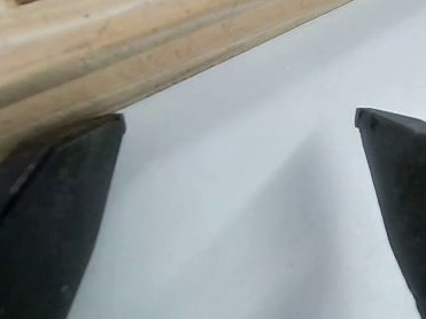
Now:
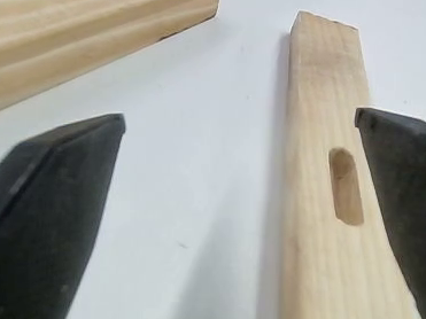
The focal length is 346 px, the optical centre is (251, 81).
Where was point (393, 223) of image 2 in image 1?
on the gripper
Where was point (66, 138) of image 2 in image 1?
on the gripper
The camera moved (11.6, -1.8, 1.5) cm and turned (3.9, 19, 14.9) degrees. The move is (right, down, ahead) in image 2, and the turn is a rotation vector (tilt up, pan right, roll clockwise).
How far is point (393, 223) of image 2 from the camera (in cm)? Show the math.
In image 1: it moves with the camera, so can't triangulate
Depth ≈ 8.1 cm
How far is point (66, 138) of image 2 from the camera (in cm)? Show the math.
In image 1: it moves with the camera, so can't triangulate
Depth ≈ 7.2 cm
